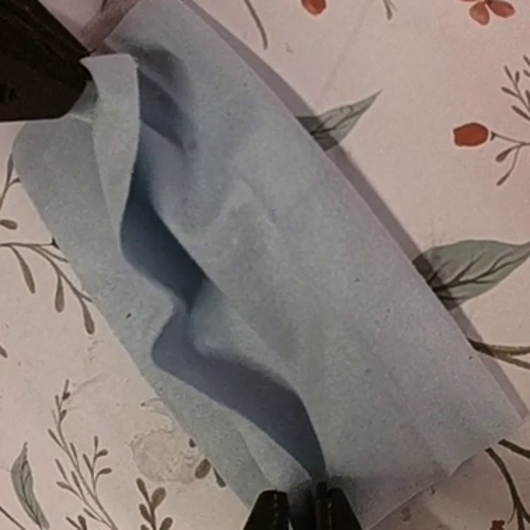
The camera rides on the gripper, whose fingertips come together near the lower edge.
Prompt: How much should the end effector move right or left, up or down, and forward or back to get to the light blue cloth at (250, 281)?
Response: Left: 1.0 centimetres, up: 4.1 centimetres and forward: 2.8 centimetres.

